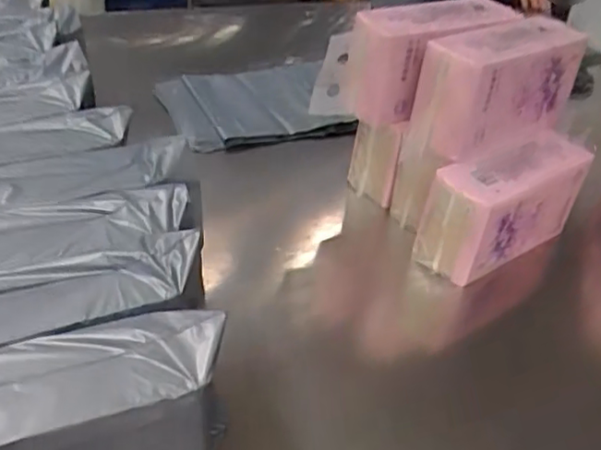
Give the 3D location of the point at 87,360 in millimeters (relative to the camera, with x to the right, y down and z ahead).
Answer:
(-165, 104, 504)

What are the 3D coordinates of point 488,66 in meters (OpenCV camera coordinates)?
(0.235, -0.197, 0.822)

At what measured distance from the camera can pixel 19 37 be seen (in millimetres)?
876

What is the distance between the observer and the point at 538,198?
84.1 cm

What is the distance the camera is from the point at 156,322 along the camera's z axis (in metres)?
0.52

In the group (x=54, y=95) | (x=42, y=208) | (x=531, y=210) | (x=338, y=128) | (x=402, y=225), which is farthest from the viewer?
(x=338, y=128)

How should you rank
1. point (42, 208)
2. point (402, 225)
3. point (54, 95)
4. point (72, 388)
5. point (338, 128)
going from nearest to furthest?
1. point (72, 388)
2. point (42, 208)
3. point (54, 95)
4. point (402, 225)
5. point (338, 128)

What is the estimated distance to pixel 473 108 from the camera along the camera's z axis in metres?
0.83

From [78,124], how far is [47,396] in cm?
37.9

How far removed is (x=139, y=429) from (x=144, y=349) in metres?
0.06

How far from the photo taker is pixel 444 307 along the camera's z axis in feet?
2.86

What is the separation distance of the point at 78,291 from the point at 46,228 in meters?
0.10

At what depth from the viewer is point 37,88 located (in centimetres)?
76.7

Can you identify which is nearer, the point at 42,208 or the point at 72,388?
the point at 72,388

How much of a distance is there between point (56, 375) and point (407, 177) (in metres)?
0.58

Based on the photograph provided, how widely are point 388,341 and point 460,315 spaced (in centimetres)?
11.3

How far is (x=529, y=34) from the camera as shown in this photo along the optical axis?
2.977ft

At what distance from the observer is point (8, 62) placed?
85.2 centimetres

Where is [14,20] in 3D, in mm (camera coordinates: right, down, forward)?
(-415, -297, 945)

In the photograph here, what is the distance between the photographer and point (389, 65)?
967mm

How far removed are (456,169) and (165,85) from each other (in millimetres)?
503

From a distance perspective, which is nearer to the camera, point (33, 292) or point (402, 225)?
point (33, 292)

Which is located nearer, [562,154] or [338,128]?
[562,154]
